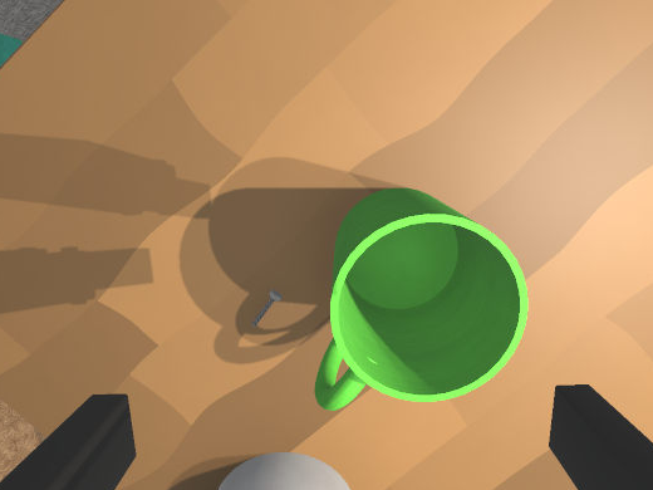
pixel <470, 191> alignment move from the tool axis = 73 mm to the right, 27 mm up
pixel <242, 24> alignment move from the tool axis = 51 mm to the left, 113 mm up
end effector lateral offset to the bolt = 44 mm to the left
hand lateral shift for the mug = 45 mm to the right
